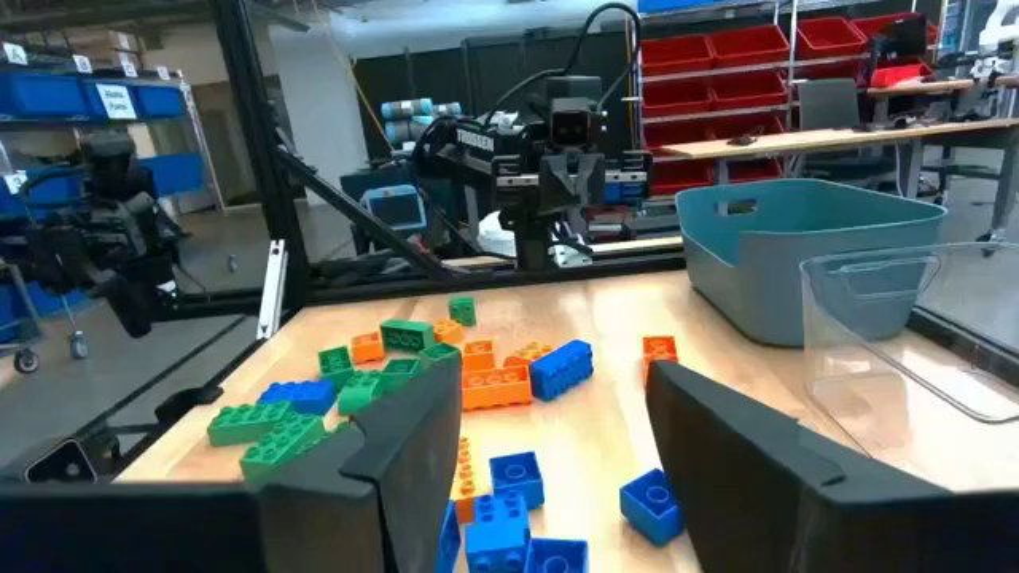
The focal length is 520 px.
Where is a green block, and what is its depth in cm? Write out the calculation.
Pixel: (242, 422)
Endpoints: (208, 427), (281, 420)
Apparent span = √((281 - 208)² + (427 - 420)²) = 73 px
True span ≈ 6.4 cm
Depth = focal length × true span / apparent span = 520 × 6.4 / 73 = 45.6 cm
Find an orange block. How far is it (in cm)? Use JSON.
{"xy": [366, 344], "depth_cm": 57.0}
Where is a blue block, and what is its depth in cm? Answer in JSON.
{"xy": [648, 503], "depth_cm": 30.3}
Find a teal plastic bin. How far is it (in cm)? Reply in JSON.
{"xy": [769, 241], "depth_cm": 45.5}
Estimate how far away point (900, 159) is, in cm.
335.1
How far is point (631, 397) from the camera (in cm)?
44.7
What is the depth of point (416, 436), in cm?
7.1
